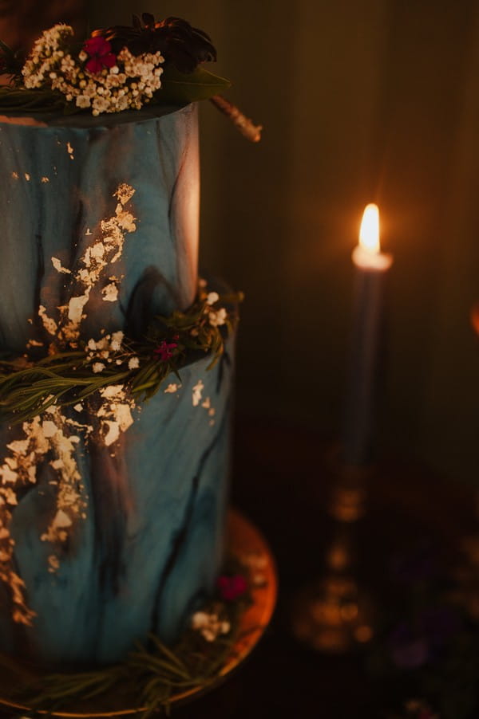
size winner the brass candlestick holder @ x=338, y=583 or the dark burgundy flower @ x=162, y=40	The brass candlestick holder
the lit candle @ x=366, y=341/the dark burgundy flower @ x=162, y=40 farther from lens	The lit candle
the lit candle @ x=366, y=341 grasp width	19 millimetres
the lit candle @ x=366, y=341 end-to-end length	175 millimetres
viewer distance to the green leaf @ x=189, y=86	643 millimetres
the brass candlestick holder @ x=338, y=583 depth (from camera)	869 millimetres
